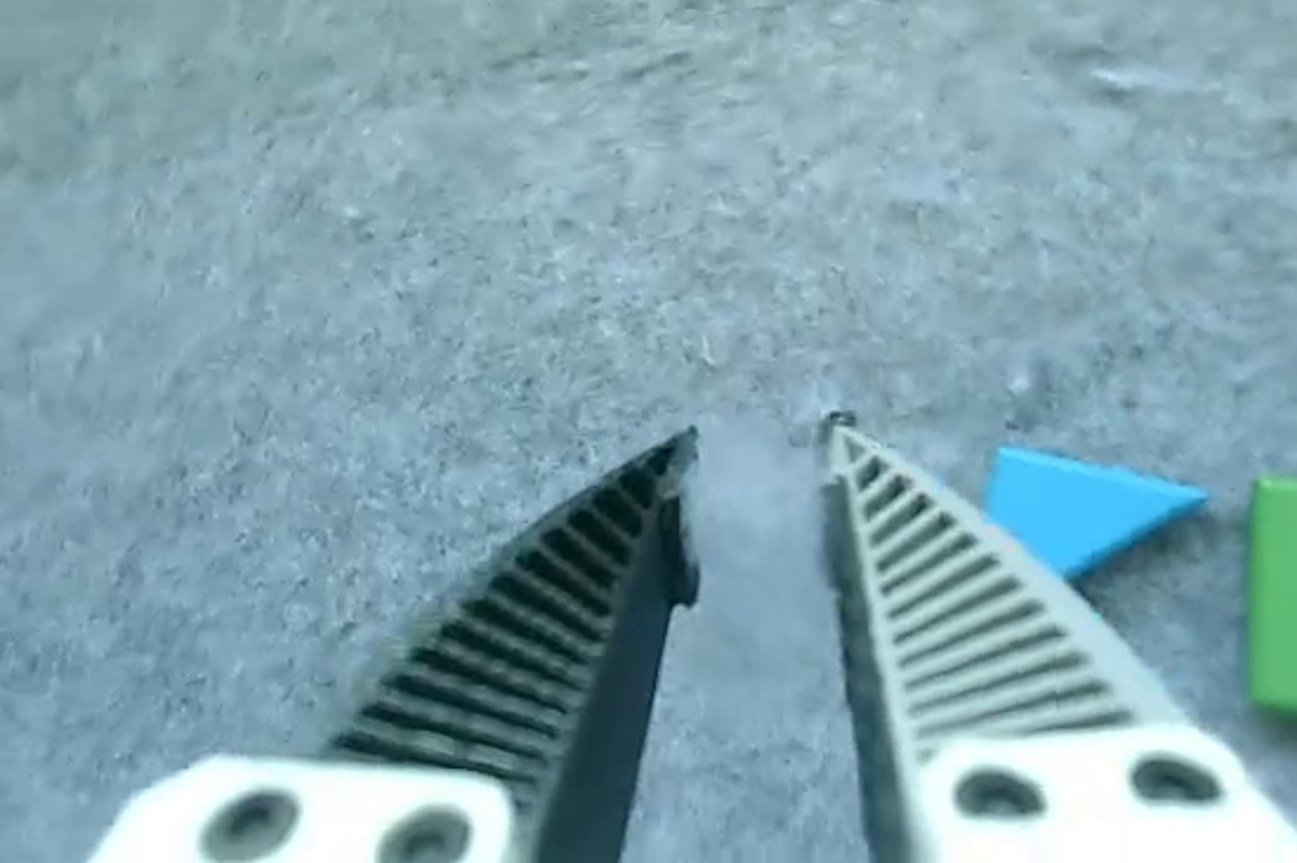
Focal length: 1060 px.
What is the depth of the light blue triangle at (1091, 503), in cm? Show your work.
Physical span ≈ 1.8 cm
Edge pixels: (1079, 573), (1099, 464)
Span in the image = sqrt((1099 - 1079)^2 + (573 - 464)^2) = 111 px
Depth = focal length * physical span / span in the image = 1060 * 1.8 / 111 = 17.2 cm
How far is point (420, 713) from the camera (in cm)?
8.7
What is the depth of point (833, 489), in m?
0.12
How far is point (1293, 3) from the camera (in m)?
0.19
